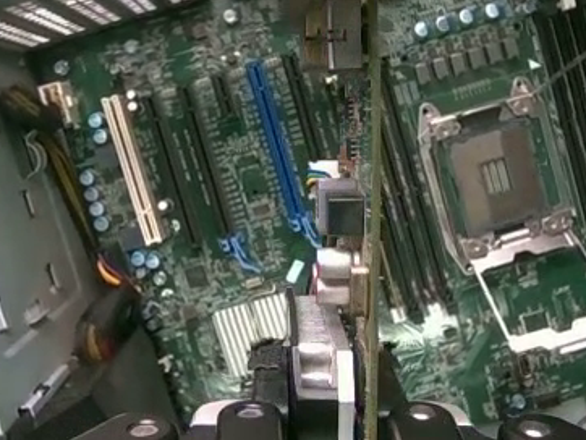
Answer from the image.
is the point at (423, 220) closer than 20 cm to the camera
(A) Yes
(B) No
(B)
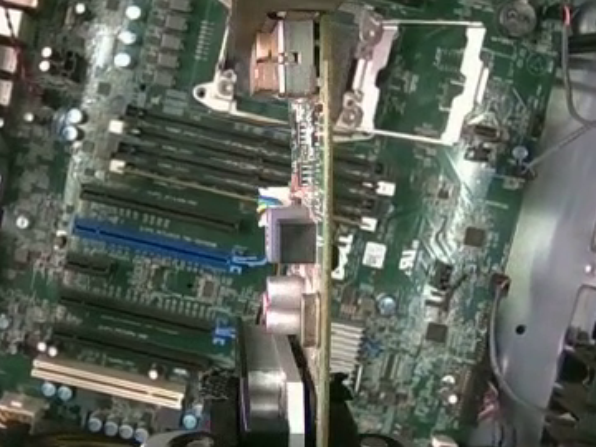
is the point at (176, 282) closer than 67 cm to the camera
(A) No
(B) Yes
(B)
